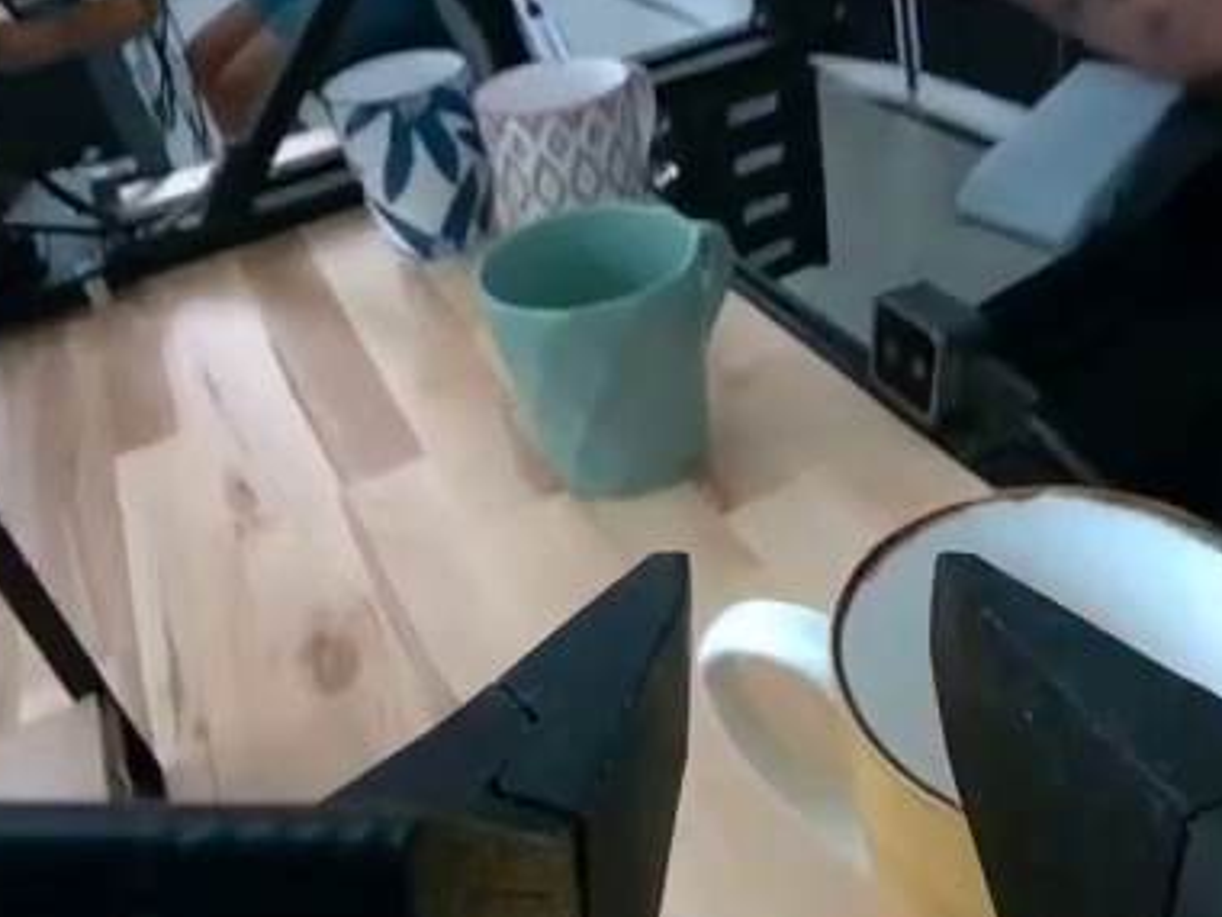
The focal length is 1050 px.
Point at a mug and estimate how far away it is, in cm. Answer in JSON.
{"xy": [590, 352], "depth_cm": 38.3}
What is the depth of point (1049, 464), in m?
0.40
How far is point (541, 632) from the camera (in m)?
0.38
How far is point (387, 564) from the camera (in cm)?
42.3
